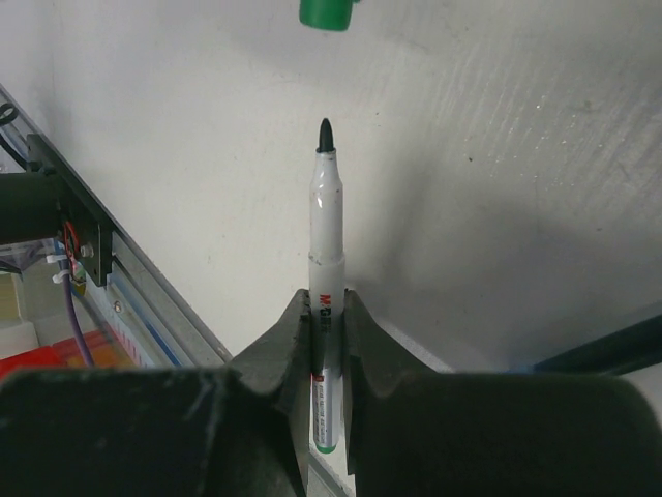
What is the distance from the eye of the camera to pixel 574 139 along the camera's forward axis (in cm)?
9.5

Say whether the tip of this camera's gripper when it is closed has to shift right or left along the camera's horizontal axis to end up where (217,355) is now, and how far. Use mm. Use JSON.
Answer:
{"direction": "left", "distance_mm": 66}

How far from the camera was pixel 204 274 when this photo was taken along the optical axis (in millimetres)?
230

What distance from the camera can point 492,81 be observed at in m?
0.105

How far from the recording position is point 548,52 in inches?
3.75

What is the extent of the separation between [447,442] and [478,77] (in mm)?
103

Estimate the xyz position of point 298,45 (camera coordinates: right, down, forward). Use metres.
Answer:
(-0.013, -0.077, 0.149)

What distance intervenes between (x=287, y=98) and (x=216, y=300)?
4.73 inches

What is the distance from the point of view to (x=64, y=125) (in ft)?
1.155

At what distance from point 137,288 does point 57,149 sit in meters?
0.184

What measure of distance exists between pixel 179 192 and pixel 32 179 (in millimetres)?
217

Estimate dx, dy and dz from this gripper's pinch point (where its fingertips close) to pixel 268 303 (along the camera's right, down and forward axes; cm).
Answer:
(-2.9, 0.7, 4.3)

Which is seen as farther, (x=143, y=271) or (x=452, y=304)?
(x=143, y=271)

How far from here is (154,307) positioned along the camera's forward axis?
29.1 cm

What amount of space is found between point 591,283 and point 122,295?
33.5cm

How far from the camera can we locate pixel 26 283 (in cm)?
63.6

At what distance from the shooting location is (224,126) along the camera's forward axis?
190 mm

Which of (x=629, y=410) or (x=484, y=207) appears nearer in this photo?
(x=629, y=410)

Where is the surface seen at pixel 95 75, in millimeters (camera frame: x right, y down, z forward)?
(-168, -125, 283)

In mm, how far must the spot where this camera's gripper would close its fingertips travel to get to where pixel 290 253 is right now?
35

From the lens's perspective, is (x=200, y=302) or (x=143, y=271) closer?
(x=200, y=302)

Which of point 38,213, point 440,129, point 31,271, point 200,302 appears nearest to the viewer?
point 440,129

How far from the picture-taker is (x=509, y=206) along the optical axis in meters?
0.108

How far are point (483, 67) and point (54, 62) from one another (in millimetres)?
377

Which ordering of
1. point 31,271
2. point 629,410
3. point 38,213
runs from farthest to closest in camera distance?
point 31,271 → point 38,213 → point 629,410

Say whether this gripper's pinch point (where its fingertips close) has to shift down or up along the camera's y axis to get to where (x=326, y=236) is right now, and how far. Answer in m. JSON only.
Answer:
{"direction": "up", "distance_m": 0.021}

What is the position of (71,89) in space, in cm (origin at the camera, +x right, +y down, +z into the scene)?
(-21.1, -13.1, 32.2)
